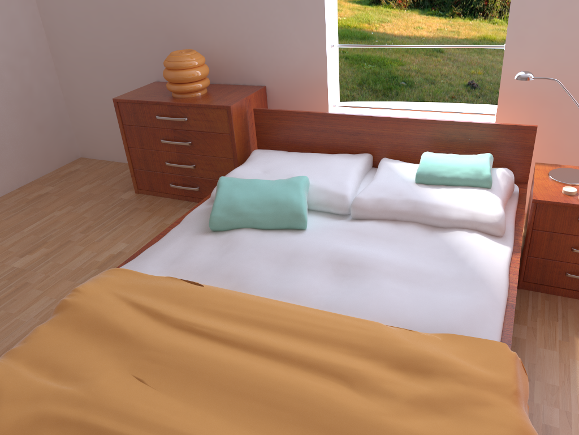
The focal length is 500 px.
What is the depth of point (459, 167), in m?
2.160
